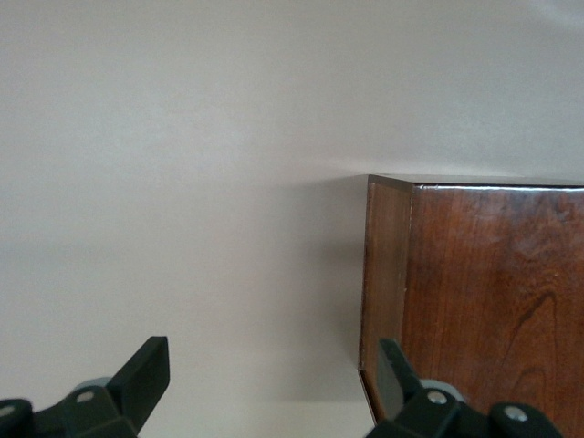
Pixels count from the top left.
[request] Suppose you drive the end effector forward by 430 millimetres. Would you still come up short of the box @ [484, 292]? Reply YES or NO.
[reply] NO.
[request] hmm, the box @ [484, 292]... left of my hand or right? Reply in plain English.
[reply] Right, no doubt.
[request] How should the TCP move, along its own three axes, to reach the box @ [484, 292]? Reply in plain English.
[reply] It's 214 millimetres right, 31 millimetres down and 212 millimetres forward.
